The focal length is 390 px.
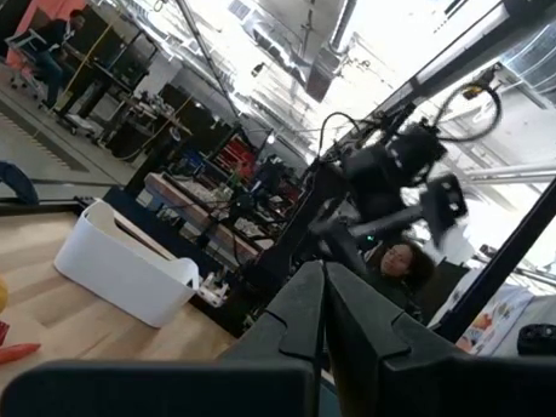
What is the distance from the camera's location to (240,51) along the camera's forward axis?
5050 mm

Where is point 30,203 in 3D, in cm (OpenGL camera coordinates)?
(-37.9, 0.8, -61.0)

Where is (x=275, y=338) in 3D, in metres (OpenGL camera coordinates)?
(0.000, -0.021, -0.064)

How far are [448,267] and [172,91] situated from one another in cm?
388.8

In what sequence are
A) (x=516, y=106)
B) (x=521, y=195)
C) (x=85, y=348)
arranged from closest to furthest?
(x=85, y=348) → (x=516, y=106) → (x=521, y=195)

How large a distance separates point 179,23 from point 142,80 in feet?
2.752

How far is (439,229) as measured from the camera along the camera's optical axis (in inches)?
16.12

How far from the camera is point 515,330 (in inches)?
114.86

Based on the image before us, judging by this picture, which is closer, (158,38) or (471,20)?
(471,20)

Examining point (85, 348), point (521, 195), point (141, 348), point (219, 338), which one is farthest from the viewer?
point (521, 195)

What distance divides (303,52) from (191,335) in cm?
485.2

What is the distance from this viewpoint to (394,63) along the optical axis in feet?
12.766

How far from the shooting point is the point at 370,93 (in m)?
4.706

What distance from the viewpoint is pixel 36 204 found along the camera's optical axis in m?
0.622

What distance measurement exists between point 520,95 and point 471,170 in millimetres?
1357

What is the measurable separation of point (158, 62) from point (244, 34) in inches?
44.55

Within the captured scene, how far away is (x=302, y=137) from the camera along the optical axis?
5.112 meters

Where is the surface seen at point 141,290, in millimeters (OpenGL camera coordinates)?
(-193, -115, -557)

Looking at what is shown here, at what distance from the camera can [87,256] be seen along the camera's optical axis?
53.4 cm

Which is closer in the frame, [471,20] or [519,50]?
[471,20]

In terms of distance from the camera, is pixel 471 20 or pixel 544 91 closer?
pixel 471 20

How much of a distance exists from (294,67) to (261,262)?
184.92 inches

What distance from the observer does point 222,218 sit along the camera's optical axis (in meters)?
1.944
